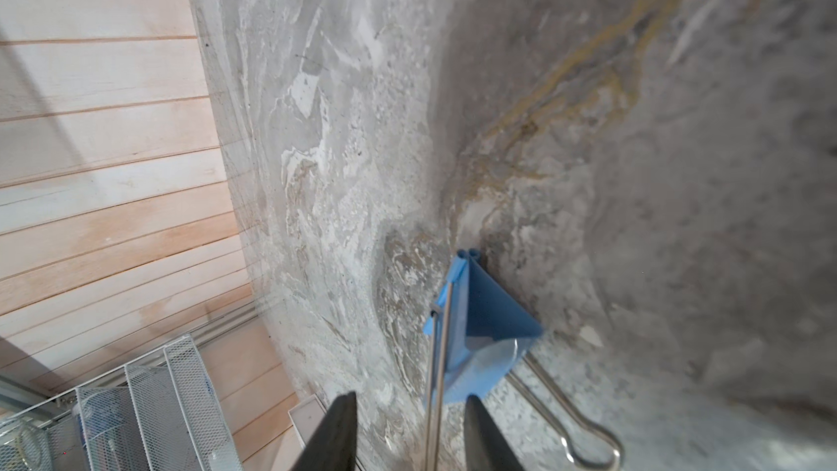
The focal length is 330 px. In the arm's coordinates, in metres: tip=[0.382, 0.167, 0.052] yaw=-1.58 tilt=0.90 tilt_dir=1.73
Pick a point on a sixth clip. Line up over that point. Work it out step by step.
Sixth clip: at (488, 310)
Where the gripper would land: (456, 374)
Gap right in the picture ≈ 0.000 m
Gap up in the picture ≈ 0.019 m
Picture right, in the arm's axes = (cos(yaw), sin(yaw)) = (cos(-1.58), sin(-1.58)) = (-0.009, -1.000)
Picture up, in the arm's axes = (-sin(yaw), cos(yaw)) = (1.000, -0.009)
Move = gap right × picture right + gap up × picture up = 0.000 × (-0.009, -1.000) + 0.019 × (1.000, -0.009) = (0.019, 0.000) m
Target = tip + move = (0.382, 0.167) + (0.019, 0.000) = (0.401, 0.167) m
Distance to move = √(0.019² + 0.000²) = 0.019 m
Lined up before the move (within 0.02 m)? 0.019 < 0.02, so yes
